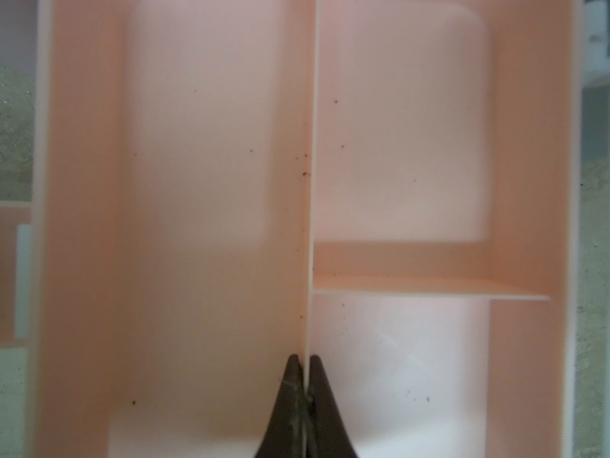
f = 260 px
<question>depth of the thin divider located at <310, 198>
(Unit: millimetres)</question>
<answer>Around 86 mm.</answer>
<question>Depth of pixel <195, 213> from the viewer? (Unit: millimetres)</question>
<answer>Around 98 mm.</answer>
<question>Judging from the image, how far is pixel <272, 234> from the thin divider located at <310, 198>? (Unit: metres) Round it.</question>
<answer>Around 0.02 m.</answer>
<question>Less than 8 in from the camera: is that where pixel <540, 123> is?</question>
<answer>Yep.</answer>
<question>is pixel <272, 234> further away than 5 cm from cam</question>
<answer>Yep.</answer>
